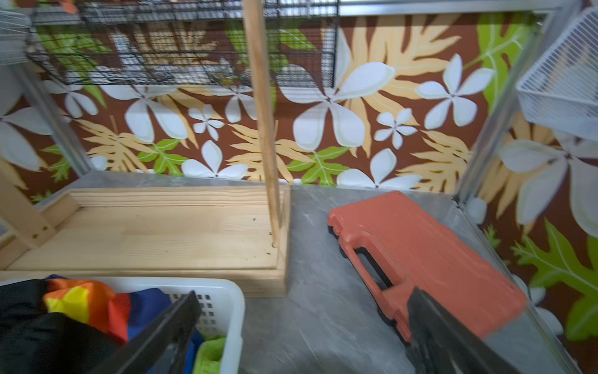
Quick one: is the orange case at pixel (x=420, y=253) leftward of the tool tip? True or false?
false
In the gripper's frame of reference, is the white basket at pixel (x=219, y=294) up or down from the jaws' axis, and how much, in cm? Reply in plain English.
For the arm to point straight at the white basket at pixel (x=219, y=294), its up/down shift in the tool frame is 14.2 centimeters down.
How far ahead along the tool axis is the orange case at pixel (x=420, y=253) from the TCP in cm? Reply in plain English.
The axial distance from the jaws to the orange case at pixel (x=420, y=253) is 20.6 centimeters.
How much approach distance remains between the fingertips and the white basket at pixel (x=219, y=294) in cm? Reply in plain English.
Projected onto the approach axis, the distance from the fingertips to the white basket at pixel (x=219, y=294) comes to 11.6 centimeters.
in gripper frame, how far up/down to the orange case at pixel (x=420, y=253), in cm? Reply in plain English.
For the arm to point straight at the orange case at pixel (x=420, y=253), its up/down shift in the gripper's frame is 16.2 centimeters down.
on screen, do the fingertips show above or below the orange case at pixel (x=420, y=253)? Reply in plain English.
In the frame, the fingertips are below the orange case at pixel (x=420, y=253).
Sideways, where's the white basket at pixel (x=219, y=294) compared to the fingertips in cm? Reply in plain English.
The lateral offset of the white basket at pixel (x=219, y=294) from the gripper fingertips is 10.5 centimeters to the left.
